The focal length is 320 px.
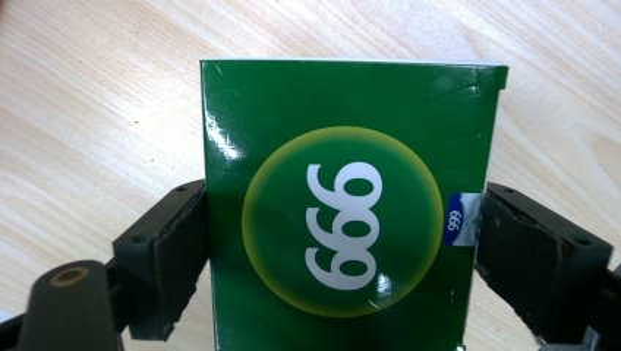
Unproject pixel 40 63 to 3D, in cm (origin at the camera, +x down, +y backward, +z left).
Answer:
(-5.5, -15.2, 13.0)

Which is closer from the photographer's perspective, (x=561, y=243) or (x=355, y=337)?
(x=561, y=243)

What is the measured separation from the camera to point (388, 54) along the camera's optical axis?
0.150m

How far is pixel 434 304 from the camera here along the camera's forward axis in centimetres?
9.0

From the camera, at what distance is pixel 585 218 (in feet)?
0.546

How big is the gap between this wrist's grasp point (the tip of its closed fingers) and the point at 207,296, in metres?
0.110

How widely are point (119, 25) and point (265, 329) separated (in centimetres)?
15.0

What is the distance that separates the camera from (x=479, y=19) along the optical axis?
146 mm

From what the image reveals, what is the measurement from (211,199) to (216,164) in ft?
0.033

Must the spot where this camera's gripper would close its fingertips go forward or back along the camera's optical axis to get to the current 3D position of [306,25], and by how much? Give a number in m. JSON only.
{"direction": "forward", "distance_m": 0.035}

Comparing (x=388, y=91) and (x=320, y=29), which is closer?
(x=388, y=91)

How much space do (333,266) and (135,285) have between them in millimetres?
49

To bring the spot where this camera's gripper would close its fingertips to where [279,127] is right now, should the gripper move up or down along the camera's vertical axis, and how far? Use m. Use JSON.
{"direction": "up", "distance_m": 0.021}

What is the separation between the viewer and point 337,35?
0.148 meters

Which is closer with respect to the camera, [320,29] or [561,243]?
[561,243]

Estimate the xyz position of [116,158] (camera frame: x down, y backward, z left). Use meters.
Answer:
(-0.009, -0.162, 0.099)

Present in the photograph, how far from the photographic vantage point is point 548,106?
15.5cm

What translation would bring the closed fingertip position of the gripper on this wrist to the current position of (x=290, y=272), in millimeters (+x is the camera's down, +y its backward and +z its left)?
(19, 23, 14)

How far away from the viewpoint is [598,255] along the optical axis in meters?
0.062

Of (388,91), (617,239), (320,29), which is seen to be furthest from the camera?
(617,239)

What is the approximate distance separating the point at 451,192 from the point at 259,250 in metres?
0.054

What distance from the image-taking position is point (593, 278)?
2.47 inches

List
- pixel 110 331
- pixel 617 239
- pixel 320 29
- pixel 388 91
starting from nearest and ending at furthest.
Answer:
1. pixel 110 331
2. pixel 388 91
3. pixel 320 29
4. pixel 617 239

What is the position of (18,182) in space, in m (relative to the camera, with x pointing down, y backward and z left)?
(0.003, -0.165, 0.152)

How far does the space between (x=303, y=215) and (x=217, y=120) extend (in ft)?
0.111

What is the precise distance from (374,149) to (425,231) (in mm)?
27

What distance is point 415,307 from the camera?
0.090m
